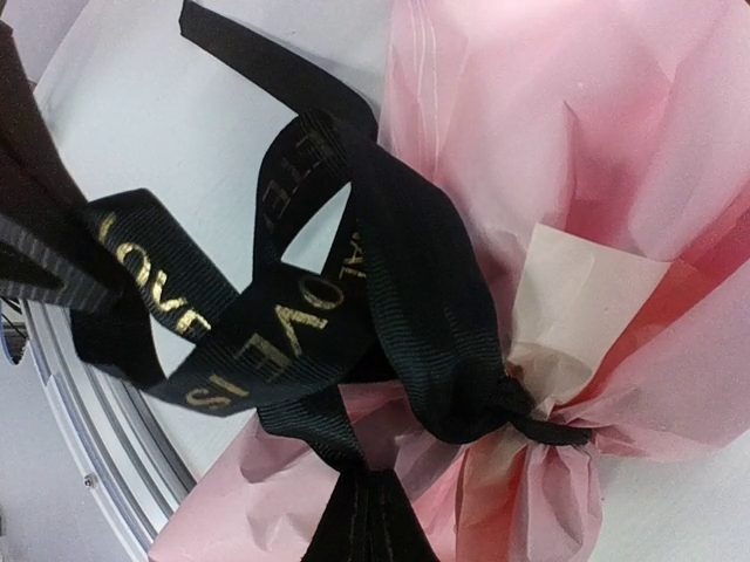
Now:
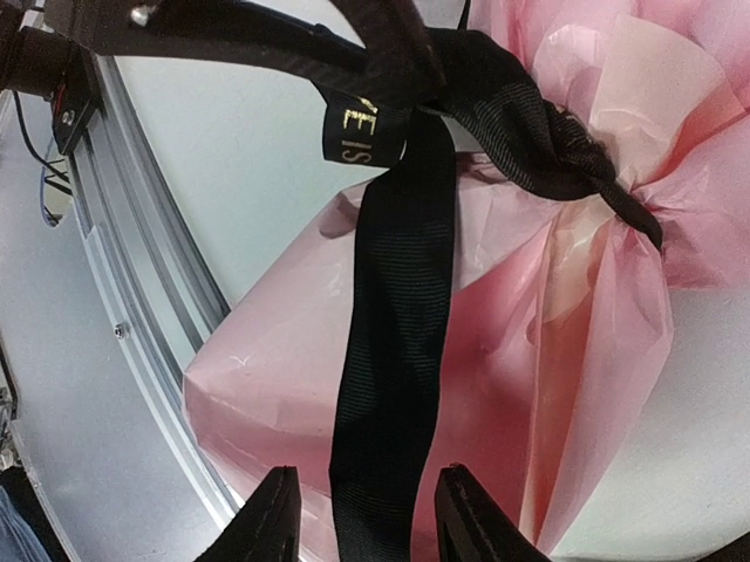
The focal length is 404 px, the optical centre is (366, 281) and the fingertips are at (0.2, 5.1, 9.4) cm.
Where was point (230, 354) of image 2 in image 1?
[182, 551]
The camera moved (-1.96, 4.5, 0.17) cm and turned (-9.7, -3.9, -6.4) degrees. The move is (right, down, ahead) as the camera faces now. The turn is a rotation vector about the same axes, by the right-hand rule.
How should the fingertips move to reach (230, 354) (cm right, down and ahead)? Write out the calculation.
Same point in image 1: (182, 551)
Lens distortion: too large to triangulate
Depth by eye ≈ 12.9 cm
Right of the camera ≈ -4.6 cm
Down from the camera ≈ 2.4 cm
Offset = (right, down, depth) - fingertips = (-4.6, 2.4, 12.9) - (0.2, 5.1, 9.4) = (-4.8, -2.7, 3.5) cm
Between the fingers? no
